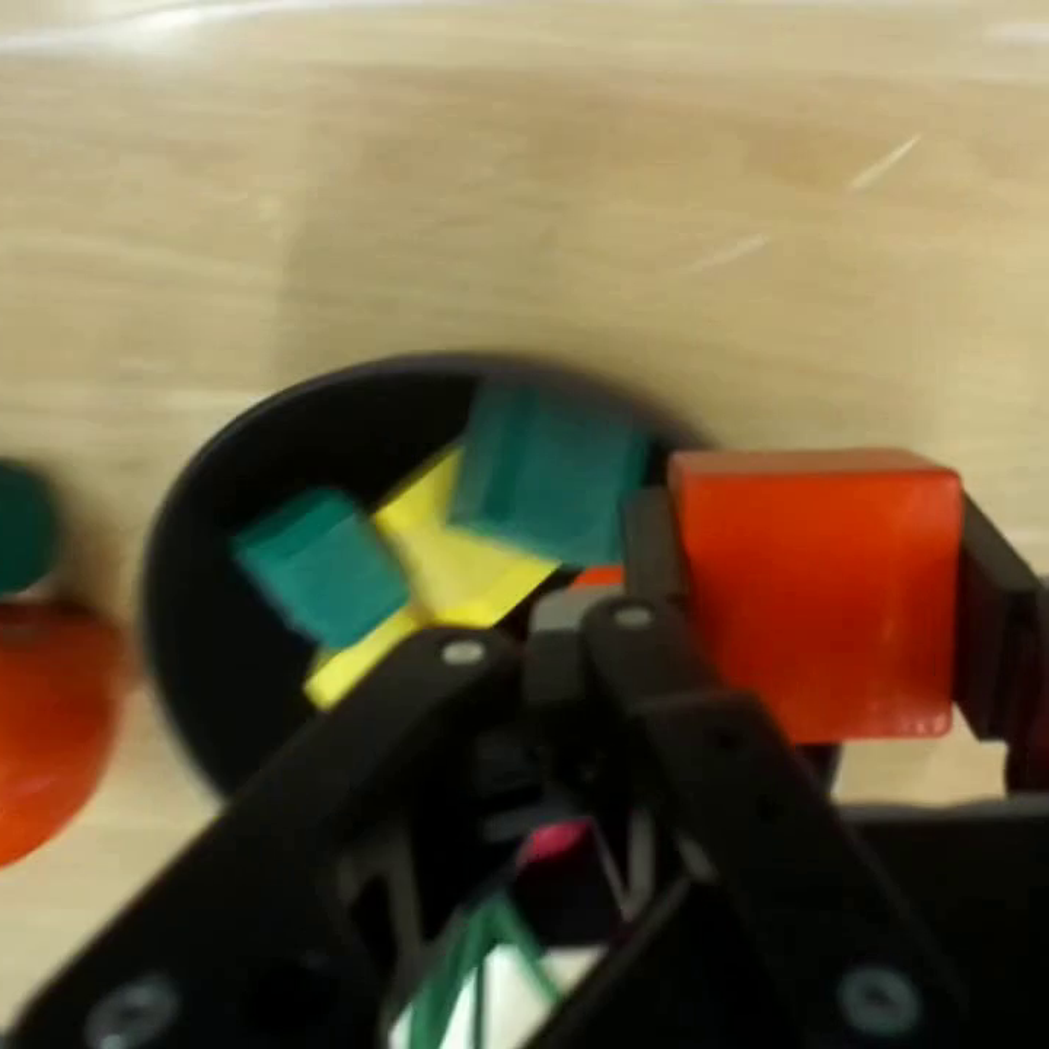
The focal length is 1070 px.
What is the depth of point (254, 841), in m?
0.088
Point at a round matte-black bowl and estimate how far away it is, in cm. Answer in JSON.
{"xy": [354, 427], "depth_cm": 26.4}
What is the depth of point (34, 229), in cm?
31.0
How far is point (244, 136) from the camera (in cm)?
28.8
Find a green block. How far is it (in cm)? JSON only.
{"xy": [315, 558], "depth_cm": 24.8}
